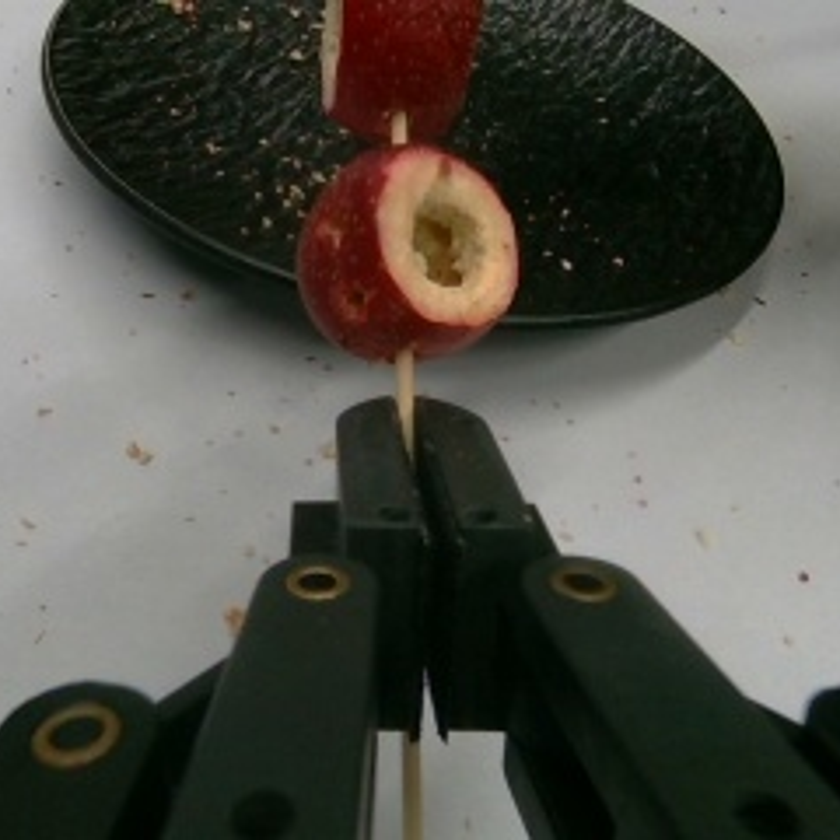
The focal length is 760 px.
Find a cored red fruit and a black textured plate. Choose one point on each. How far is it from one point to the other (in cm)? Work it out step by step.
Cored red fruit: at (404, 260), depth ≈ 8.2 cm
Black textured plate: at (617, 138), depth ≈ 23.2 cm
Offset across the image ≈ 10.7 cm
Depth offset = 23.2 - 8.2 = 15.0 cm
Straight-line distance = √(offset across the image² + depth offset²) = √(10.7² + 15.0²) = 18.4 cm
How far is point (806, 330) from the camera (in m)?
0.203
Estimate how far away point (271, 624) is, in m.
0.065
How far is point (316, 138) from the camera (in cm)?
21.3
